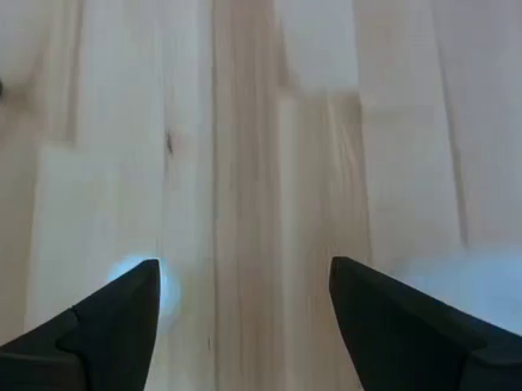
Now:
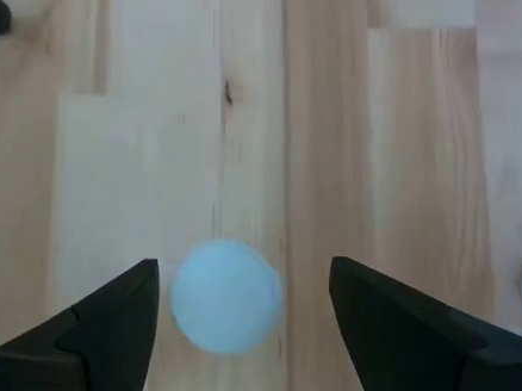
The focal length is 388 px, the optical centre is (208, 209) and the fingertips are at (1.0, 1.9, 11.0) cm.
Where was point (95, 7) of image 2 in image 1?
[69, 76]
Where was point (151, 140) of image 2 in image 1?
[110, 180]
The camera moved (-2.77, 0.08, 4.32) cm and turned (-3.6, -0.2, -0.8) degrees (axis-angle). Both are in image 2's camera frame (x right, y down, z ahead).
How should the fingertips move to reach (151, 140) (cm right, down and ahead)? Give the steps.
In image 1: (110, 180)
Lens distortion: small
Without the rotation = (110, 180) rotated by (3.6, 0.2, 0.8) degrees = (111, 154)
Disparity in x = 111 - 151 = -40 px
Pixels from centre = 111 - 208 = -97 px
Depth = (focal length × move right - pixels from centre × move ahead) / disparity = (388 × (-2.77) - (-97) × 4.32) / (-40) = (-1074.76 - (-419.04)) / (-40) = -655.72 / (-40) = 16.4 cm
Right of the camera = (x - centre x) × depth / focal length = (151 - 208) × 16.4 / 388 = -2.4 cm
Down from the camera = (y - centre y) × depth / focal length = (140 - 209) × 16.4 / 388 = -2.9 cm
From the fingertips = (right, down, depth) - fingertips = (-2.4, -2.9, 16.4) - (1.0, 1.9, 11.0) = (-3.4, -4.8, 5.4) cm
Between the fingers? no
